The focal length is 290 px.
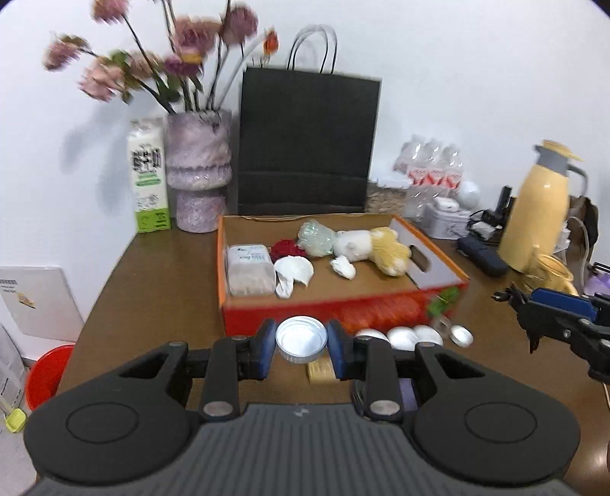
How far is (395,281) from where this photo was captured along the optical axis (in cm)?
45.5

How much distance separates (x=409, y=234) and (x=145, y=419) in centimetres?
49.7

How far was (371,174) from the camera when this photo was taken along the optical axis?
0.582 m

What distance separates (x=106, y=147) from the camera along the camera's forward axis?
51.1cm

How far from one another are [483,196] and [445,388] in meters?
0.891

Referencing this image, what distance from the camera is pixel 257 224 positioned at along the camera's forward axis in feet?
1.570

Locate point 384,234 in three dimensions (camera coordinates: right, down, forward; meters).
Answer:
(0.141, -0.036, 0.478)

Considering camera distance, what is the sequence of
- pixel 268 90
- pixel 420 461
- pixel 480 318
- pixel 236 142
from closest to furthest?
pixel 420 461 < pixel 480 318 < pixel 268 90 < pixel 236 142

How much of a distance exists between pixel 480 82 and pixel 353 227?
57.9 cm

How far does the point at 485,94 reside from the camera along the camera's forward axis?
57.6 cm

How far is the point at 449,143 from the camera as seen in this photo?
64.4cm

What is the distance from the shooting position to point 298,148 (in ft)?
1.642

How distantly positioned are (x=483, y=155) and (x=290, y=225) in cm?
63.3

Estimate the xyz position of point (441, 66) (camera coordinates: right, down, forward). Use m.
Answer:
(0.346, -0.471, 0.530)

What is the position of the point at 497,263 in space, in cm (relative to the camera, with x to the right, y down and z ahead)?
(41.1, 1.8, 49.7)

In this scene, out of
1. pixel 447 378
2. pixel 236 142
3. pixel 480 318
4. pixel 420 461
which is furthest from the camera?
pixel 236 142

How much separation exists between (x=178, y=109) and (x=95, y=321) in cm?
38.3

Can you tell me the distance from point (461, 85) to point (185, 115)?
26.22 inches

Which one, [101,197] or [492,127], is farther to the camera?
[492,127]

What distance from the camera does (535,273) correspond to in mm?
402

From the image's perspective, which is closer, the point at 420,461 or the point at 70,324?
the point at 420,461

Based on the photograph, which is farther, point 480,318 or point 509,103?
point 509,103

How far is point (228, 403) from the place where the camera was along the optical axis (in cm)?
6.1
